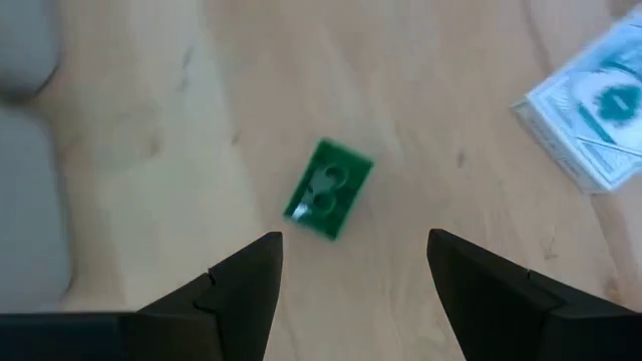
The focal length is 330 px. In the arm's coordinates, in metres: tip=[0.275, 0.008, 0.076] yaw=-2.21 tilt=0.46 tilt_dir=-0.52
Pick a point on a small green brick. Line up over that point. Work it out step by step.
Small green brick: at (337, 170)
Where the gripper would land: (349, 232)
Error right in the picture ~ -0.007 m
Error up in the picture ~ 0.032 m
Picture right, in the arm's axes = (cos(yaw), sin(yaw)) = (cos(-2.21), sin(-2.21)) = (-0.597, -0.803)
Picture up, in the arm's axes = (-sin(yaw), cos(yaw)) = (0.803, -0.597)
Move = error right * picture right + error up * picture up = -0.007 * (-0.597, -0.803) + 0.032 * (0.803, -0.597) = (0.030, -0.013) m
Target = tip + move = (0.275, 0.008) + (0.030, -0.013) = (0.305, -0.005) m
Length of the move = sqrt(0.030**2 + (-0.013)**2) = 0.033 m
Lined up to begin with (within 0.02 m)? 0.033 >= 0.02, so no
